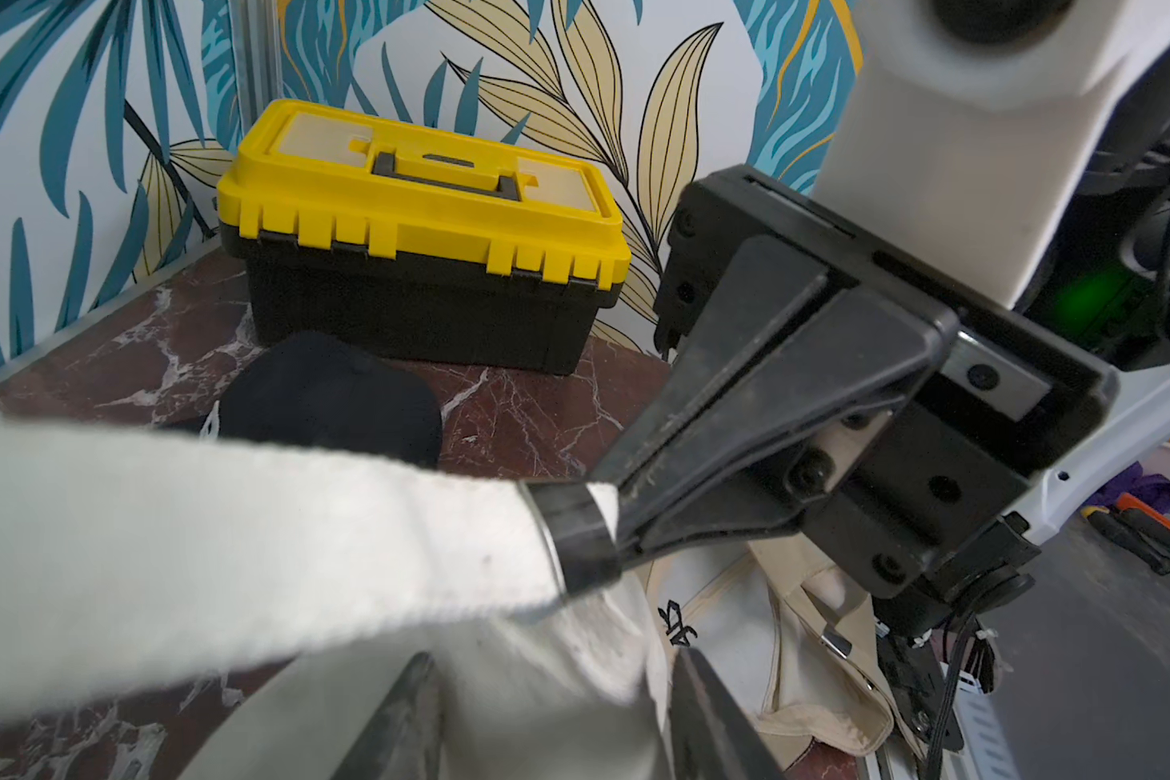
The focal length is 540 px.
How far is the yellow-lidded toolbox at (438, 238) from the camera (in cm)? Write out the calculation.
Real size ≈ 34.8 cm
Endpoints: (219, 216), (629, 258)
Apparent size = √((629 − 219)² + (258 − 216)²) = 412 px
Distance from the camera = focal length × real size / apparent size = 540 × 34.8 / 412 = 45.6 cm
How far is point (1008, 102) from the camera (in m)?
0.084
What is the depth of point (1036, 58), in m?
0.079
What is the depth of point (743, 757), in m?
0.068
